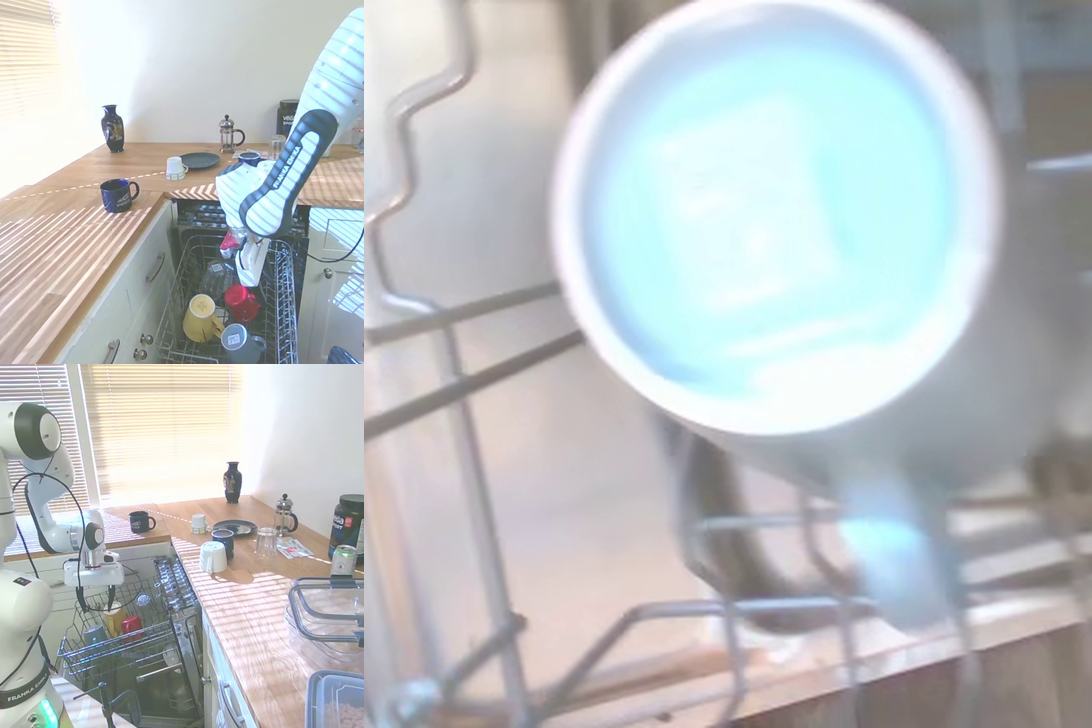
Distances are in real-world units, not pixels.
Euclidean the spot at (972, 408)–the spot at (688, 573) - 234 mm
z offset the spot at (426, 21) from the grey mug cup seen at (777, 215) - 196 mm
the spot at (483, 620) observed depth - 487 mm
distance from camera to the spot at (418, 23) - 457 mm
